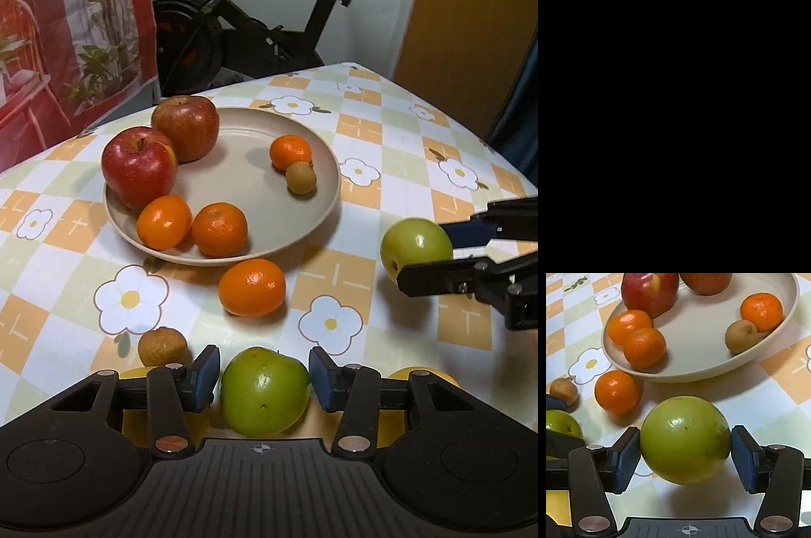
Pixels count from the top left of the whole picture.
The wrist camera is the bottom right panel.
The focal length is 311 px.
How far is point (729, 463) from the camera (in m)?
0.190
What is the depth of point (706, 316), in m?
0.308
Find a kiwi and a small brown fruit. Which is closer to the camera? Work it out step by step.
Kiwi: pixel (741, 336), depth ≈ 24.0 cm
Small brown fruit: pixel (564, 390), depth ≈ 26.8 cm
Compare the depths: 24.0 < 26.8
Closer to the camera: kiwi
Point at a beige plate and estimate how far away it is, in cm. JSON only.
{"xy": [779, 274], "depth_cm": 29.5}
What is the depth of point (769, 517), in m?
0.060
